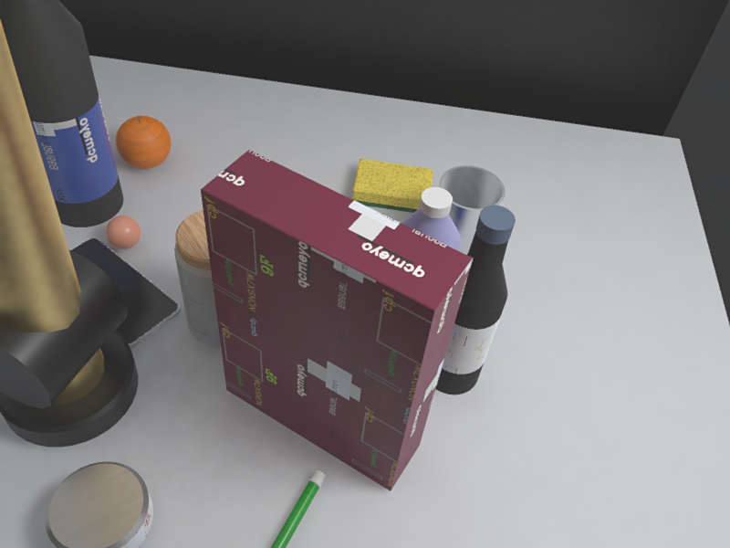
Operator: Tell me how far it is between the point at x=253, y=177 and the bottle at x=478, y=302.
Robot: Around 9.2 in, point to point.
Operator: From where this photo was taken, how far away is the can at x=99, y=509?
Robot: Around 23.7 in.
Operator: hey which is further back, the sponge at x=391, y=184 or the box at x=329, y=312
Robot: The sponge is the farther one.
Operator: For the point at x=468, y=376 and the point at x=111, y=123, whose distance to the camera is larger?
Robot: It's the point at x=111, y=123.
